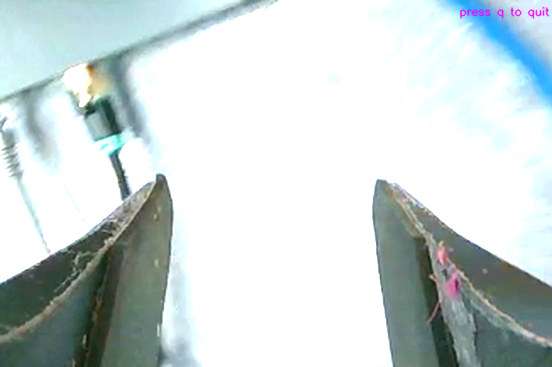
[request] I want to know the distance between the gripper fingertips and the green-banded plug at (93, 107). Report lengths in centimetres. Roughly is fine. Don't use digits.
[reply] thirteen centimetres
